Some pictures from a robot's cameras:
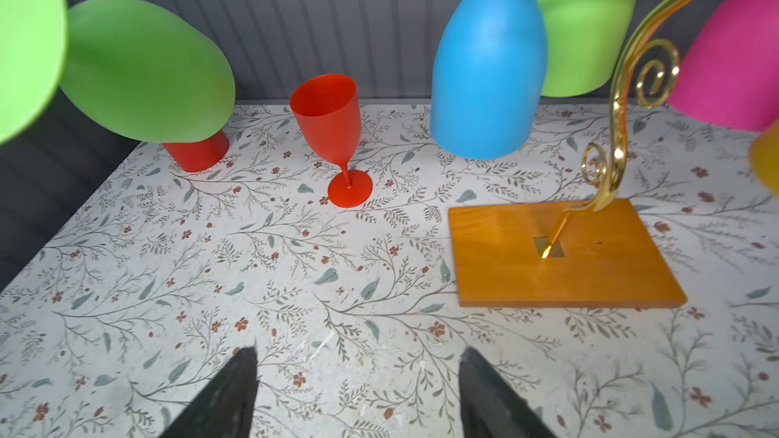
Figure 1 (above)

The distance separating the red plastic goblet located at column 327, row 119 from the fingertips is 10.9 inches.
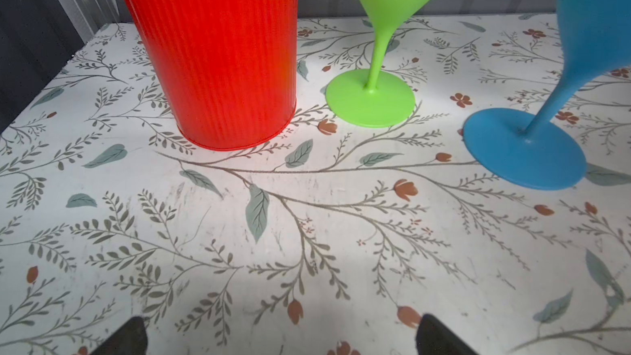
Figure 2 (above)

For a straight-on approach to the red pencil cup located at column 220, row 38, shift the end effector 1.2 inches left and 3.3 inches up.
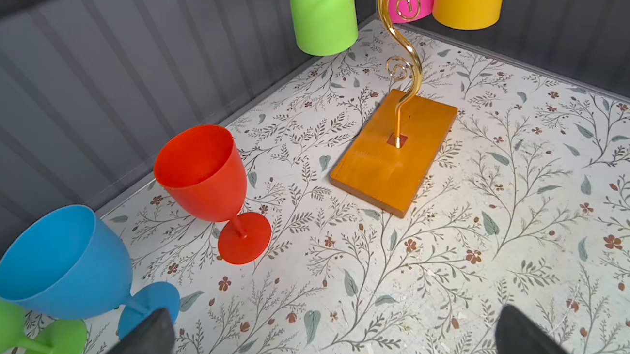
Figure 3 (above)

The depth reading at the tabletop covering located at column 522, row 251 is 15.6 inches.
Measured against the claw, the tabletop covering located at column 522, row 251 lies right.
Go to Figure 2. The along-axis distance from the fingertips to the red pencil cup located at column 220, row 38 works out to 4.0 inches.
